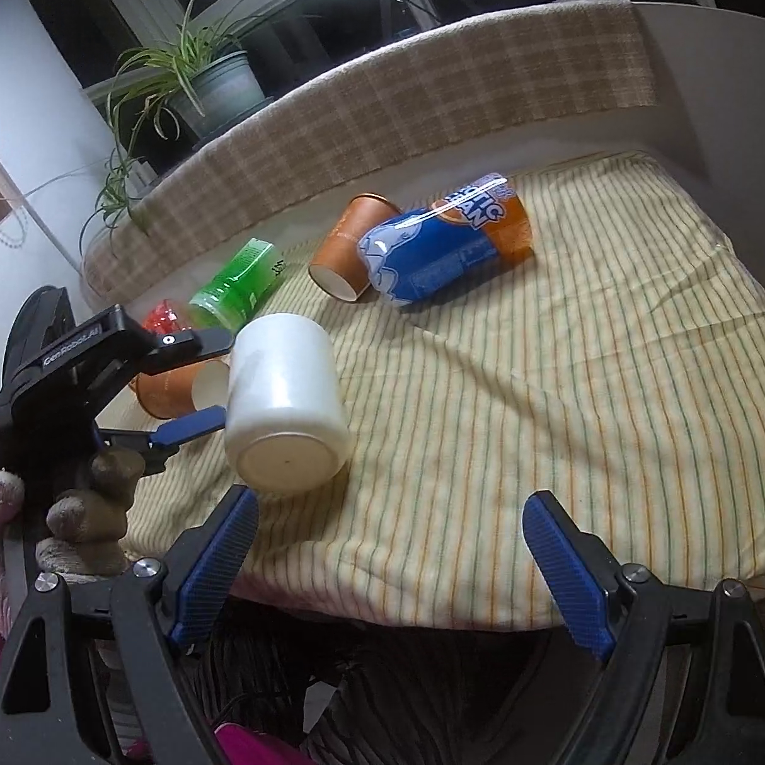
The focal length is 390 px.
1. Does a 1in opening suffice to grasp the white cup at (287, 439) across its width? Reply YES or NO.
NO
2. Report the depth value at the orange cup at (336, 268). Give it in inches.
12.3in
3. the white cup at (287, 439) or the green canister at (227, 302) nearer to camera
the white cup
